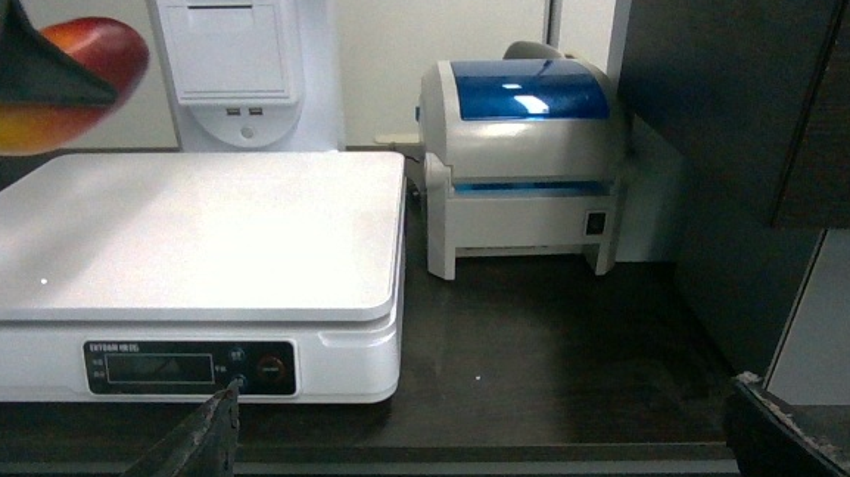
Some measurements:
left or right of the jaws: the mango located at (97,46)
left
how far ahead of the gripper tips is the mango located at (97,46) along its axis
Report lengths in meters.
0.28
